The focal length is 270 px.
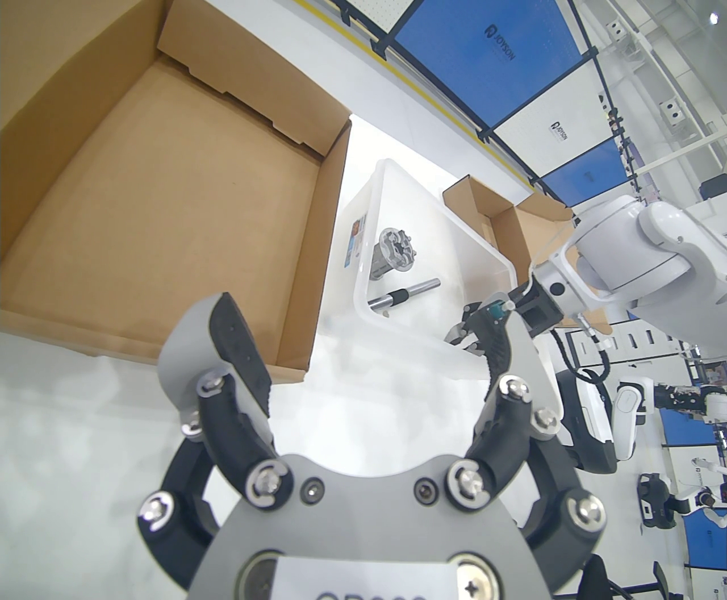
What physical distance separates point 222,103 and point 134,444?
37.0 centimetres

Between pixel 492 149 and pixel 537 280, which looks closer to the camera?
pixel 537 280

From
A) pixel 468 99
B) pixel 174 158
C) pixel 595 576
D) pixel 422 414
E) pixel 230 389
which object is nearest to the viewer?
pixel 230 389

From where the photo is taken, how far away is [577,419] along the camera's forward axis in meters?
1.68

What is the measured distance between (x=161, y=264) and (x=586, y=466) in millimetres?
2396

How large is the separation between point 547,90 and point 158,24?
10.890 ft

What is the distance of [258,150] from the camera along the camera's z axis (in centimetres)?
33.2

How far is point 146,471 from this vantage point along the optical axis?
190 millimetres

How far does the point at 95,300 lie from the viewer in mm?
199

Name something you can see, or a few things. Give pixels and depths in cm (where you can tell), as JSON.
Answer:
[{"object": "clear plastic bin", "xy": [375, 187]}, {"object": "round metal hub", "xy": [392, 258], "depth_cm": 33.0}]

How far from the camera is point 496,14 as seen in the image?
1757 mm

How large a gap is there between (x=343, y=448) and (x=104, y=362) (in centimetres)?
22.8

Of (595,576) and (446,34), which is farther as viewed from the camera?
(446,34)

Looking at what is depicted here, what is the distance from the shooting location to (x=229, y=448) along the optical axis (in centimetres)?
6.9

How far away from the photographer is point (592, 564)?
1.01 meters

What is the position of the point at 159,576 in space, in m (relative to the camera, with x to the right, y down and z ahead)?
(-0.142, 0.197, 0.174)

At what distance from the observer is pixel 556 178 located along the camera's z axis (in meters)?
3.37

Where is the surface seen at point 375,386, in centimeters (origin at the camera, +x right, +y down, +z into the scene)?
(2.2, 10.3, 33.5)
